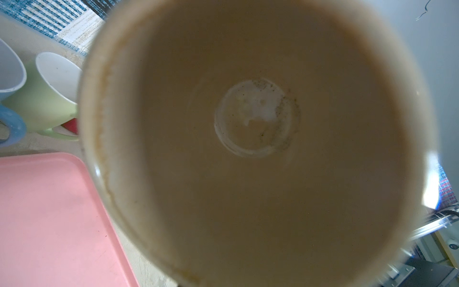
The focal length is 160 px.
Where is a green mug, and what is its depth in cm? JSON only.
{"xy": [43, 102], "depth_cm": 21.4}
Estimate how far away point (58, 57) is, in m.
0.239
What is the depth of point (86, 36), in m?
0.447
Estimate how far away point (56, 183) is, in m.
0.252
